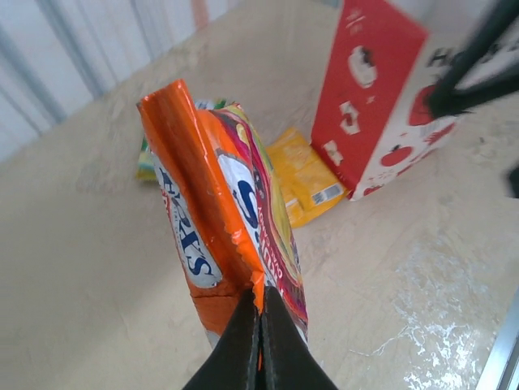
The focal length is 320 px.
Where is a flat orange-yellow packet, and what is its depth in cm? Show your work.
Pixel: (312, 179)
Endpoints: (269, 146), (323, 213)
Apparent span = √((323 - 269)² + (213 - 146)²) = 86 px
True span ≈ 13.3 cm
Depth = focal length × true span / apparent span = 320 × 13.3 / 86 = 49.5 cm
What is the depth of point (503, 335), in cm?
36.9
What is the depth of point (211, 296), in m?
0.102
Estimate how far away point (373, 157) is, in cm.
37.5
